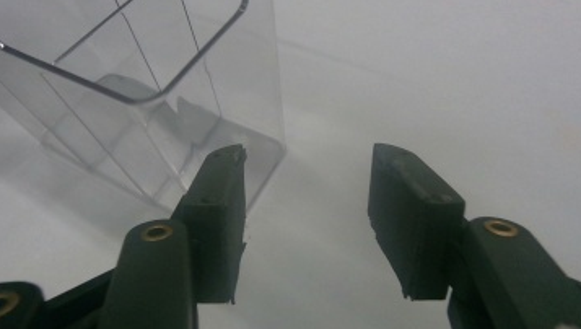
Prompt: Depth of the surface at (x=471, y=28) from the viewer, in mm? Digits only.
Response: 223

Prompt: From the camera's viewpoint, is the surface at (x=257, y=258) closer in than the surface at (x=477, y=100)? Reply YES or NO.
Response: YES

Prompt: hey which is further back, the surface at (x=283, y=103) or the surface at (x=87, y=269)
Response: surface at (x=283, y=103)

